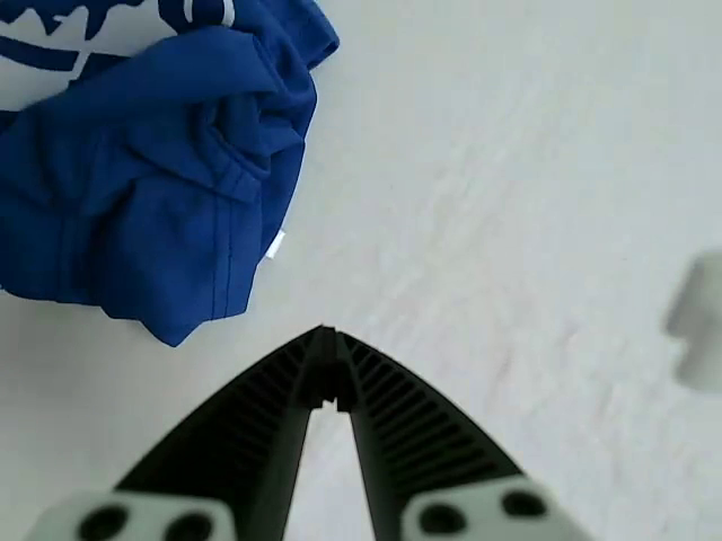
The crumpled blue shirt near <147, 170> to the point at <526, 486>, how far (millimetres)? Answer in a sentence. They're about 174 millimetres apart.
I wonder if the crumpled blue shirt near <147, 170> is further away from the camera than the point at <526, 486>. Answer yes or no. yes
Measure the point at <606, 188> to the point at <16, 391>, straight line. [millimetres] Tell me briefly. approx 287 millimetres
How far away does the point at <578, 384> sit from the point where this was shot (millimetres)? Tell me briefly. About 243 millimetres.
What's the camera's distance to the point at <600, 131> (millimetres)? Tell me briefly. Looks like 233 millimetres.
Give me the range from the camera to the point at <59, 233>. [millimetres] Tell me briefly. Close to 208 millimetres.
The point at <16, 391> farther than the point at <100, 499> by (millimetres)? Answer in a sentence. The point at <16, 391> sits 160 millimetres further back.
